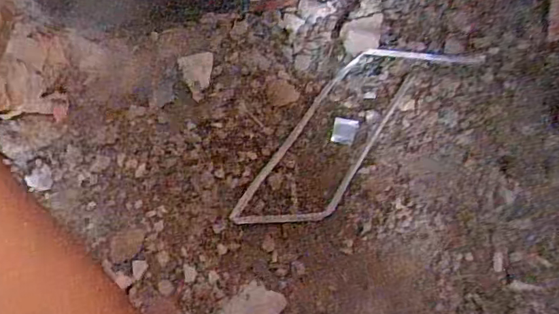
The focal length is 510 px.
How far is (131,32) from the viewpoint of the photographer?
0.863 meters

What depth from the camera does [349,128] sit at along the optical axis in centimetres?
83.9

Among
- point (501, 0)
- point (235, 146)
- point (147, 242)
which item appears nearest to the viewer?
point (147, 242)

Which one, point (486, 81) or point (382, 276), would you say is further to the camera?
point (486, 81)

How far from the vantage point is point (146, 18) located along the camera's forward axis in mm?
863

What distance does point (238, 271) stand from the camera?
720 millimetres

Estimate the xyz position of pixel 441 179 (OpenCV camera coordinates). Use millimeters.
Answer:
(249, 35, 782)

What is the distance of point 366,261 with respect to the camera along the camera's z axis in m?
0.752

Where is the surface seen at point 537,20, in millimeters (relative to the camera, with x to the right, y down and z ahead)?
(472, -251, 927)

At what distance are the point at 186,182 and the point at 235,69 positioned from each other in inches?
8.73

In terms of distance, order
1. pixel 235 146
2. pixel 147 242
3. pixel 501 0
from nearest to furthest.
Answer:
pixel 147 242
pixel 235 146
pixel 501 0

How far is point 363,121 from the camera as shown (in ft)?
2.747

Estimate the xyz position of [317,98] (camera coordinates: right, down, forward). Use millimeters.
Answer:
(66, -101, 872)

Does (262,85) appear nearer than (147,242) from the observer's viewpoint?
No

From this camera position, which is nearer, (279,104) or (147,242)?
(147,242)

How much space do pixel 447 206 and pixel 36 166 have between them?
62.5 cm

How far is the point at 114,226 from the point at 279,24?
451 mm

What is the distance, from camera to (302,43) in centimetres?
91.1

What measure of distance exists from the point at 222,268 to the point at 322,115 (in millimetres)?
306

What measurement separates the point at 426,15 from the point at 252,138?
401mm

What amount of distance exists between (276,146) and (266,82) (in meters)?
0.128

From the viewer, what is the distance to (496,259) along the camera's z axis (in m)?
0.720

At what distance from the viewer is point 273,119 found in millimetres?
841
